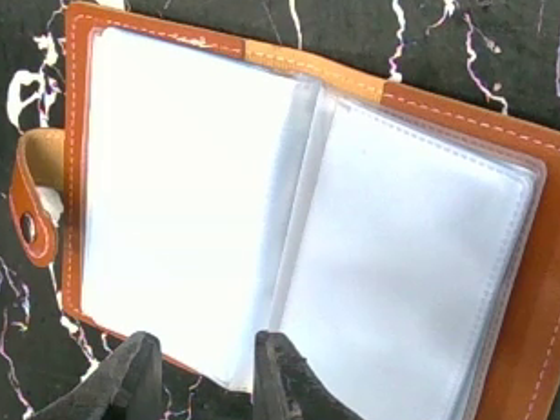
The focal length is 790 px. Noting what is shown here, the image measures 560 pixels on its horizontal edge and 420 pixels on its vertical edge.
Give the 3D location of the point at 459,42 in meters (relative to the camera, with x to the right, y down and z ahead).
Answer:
(0.041, -0.038, 0.185)

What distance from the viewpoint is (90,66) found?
0.226m

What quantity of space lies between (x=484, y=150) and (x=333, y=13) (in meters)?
0.053

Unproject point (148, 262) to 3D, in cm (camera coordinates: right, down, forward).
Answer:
(-4.0, 1.6, 23.4)

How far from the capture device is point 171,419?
0.863ft

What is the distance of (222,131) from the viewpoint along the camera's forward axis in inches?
8.21

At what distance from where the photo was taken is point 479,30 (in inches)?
7.16

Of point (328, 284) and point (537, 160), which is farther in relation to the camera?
point (328, 284)

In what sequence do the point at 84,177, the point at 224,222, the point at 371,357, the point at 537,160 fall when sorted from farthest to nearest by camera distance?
the point at 84,177 → the point at 224,222 → the point at 371,357 → the point at 537,160

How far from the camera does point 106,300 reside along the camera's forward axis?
24.5 cm

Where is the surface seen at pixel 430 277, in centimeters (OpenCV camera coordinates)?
(3.4, 1.6, 18.2)

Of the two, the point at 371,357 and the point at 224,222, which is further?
the point at 224,222

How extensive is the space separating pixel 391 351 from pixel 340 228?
3.2 centimetres

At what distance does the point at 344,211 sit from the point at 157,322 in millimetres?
78

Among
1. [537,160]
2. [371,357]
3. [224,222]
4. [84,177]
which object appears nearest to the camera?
[537,160]

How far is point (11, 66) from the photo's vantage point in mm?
253

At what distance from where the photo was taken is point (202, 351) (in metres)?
0.233

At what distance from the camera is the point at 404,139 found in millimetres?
178

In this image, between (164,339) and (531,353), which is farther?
(164,339)

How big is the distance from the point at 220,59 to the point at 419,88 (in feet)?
0.167

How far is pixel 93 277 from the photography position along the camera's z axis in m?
0.246

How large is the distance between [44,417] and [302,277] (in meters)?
0.114

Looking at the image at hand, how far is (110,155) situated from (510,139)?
0.114 metres
